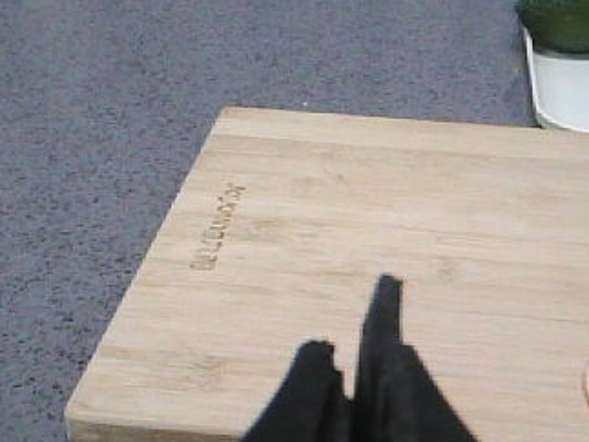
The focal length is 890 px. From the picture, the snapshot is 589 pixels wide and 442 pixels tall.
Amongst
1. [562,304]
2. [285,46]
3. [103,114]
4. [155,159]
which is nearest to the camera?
[562,304]

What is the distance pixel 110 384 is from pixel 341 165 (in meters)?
0.177

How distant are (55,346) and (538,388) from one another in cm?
18.8

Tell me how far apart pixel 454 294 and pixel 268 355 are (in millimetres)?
82

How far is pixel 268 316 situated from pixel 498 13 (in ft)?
1.375

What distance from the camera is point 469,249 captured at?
1.278ft

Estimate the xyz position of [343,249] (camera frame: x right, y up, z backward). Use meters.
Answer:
(0.022, -0.012, -0.391)

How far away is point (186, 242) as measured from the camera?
395 mm

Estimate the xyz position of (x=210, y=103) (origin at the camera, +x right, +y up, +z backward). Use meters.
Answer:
(-0.051, 0.072, -0.548)

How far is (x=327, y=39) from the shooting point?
0.637 m

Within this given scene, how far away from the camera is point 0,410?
0.337m

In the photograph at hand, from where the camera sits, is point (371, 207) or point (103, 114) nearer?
point (371, 207)

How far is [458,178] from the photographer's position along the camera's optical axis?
440 mm

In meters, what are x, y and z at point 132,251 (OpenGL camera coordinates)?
(-0.074, -0.014, -0.419)

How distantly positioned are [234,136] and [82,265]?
0.112 m

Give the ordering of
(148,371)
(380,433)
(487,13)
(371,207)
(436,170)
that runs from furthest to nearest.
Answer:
(487,13) → (436,170) → (371,207) → (148,371) → (380,433)

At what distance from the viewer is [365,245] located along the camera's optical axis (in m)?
0.392

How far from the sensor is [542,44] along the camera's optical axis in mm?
620

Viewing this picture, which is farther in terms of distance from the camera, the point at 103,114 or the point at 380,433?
the point at 103,114

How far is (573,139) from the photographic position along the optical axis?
0.474 metres

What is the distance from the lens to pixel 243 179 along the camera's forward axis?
0.439 meters

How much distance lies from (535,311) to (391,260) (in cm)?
6.5

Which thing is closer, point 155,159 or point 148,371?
point 148,371
